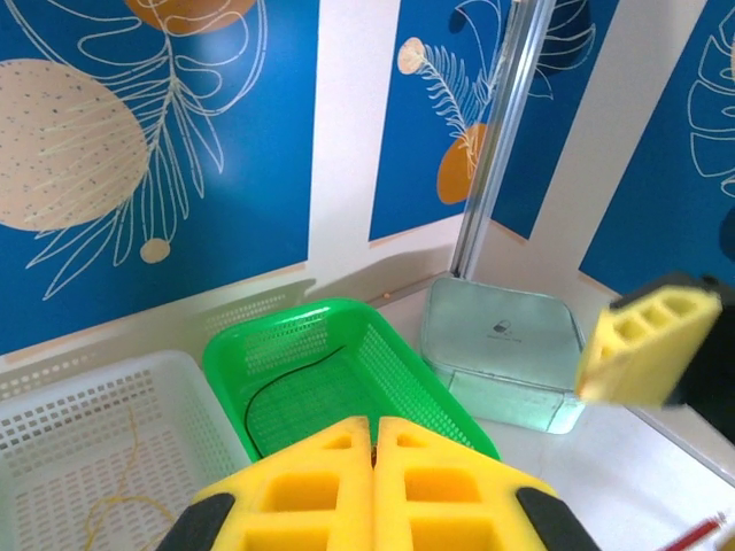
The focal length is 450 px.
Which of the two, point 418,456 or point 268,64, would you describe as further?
point 268,64

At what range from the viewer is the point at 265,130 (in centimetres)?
57.1

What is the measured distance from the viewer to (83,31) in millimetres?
409

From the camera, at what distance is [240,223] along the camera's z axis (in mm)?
623

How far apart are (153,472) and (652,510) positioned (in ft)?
2.110

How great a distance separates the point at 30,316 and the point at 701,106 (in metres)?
0.888

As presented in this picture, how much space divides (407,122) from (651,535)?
658 mm

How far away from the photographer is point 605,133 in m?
0.712

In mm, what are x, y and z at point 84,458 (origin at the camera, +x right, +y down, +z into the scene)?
(-347, 225, 547)

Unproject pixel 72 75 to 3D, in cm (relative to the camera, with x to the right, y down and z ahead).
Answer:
(-27.8, -18.8, 42.1)

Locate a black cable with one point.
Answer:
(280, 377)

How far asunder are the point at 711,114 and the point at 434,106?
0.380 metres

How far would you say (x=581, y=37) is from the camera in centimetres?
69.8

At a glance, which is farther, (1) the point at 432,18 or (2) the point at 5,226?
(1) the point at 432,18

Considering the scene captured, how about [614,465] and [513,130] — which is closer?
[614,465]

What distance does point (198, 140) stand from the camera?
0.526m

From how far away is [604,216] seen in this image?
2.462 feet

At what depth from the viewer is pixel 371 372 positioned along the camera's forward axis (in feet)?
2.293
